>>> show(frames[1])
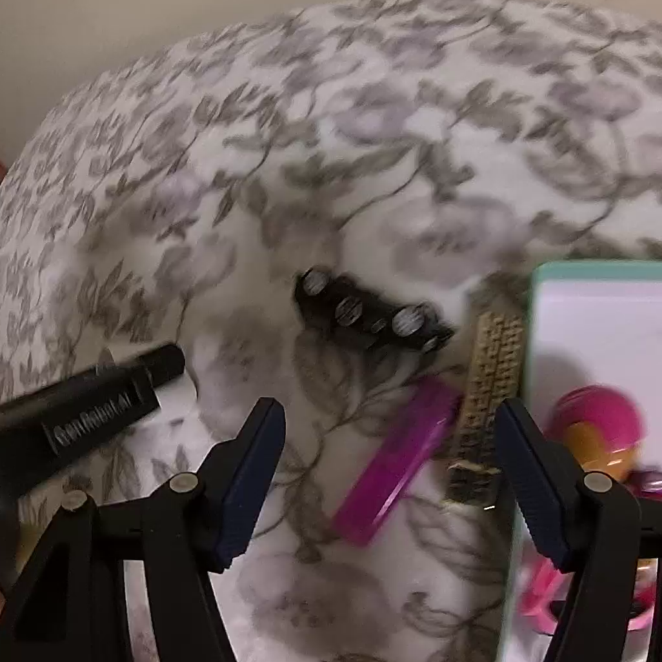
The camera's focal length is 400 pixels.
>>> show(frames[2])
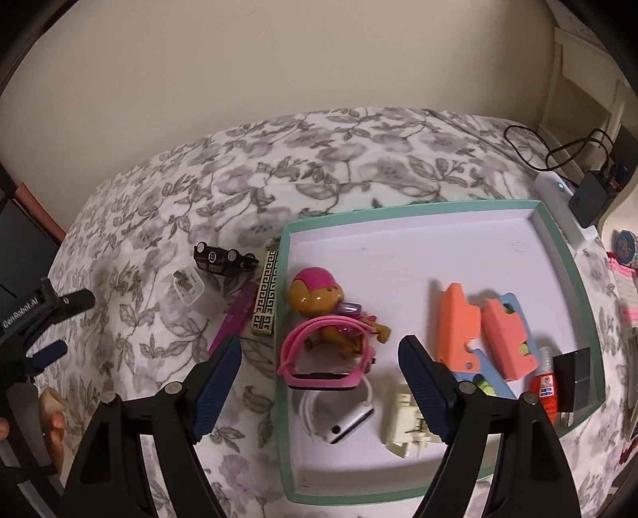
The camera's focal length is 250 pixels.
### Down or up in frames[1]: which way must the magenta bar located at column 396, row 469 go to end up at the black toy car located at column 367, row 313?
up

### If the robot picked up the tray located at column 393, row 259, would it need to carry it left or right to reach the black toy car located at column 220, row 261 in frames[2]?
left

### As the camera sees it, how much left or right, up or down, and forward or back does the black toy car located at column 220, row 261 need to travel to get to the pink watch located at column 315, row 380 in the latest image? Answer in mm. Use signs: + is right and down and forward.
(+93, +78, -80)

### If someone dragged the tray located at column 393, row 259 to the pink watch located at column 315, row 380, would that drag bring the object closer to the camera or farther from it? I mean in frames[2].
closer

